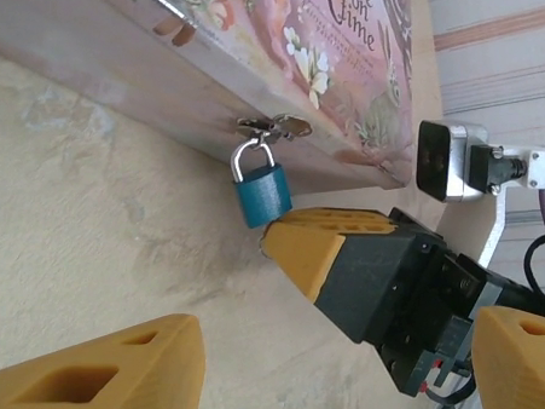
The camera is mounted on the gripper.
The side of the gripper that the padlock at (264, 193) is on is the left.
Counting only the direction the gripper points, the padlock at (264, 193) is ahead of the jaw tips by 12.1 centimetres.
